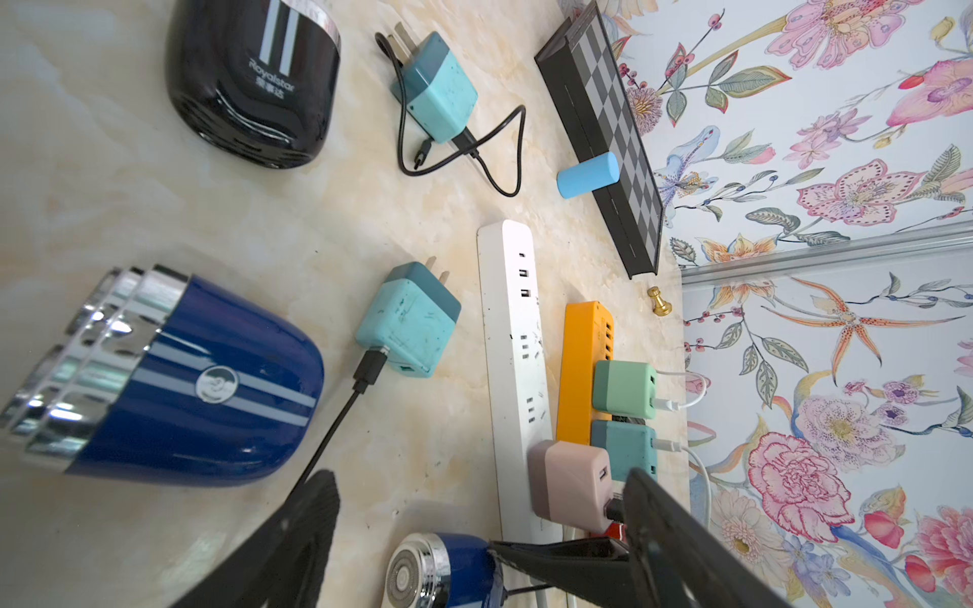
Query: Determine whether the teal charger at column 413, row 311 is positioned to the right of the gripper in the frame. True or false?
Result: False
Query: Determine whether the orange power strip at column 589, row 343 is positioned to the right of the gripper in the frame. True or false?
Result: True
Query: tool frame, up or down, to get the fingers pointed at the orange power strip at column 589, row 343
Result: Down
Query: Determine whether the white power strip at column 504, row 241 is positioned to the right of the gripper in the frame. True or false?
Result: True
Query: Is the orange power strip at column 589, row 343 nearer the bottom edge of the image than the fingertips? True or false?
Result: False
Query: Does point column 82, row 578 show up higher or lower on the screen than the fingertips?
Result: Lower
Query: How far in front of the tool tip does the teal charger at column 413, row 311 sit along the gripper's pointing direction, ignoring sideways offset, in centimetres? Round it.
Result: Approx. 9cm
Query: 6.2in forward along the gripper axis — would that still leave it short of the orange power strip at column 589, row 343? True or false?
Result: True
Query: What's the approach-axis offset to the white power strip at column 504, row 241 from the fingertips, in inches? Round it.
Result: Approx. 7in
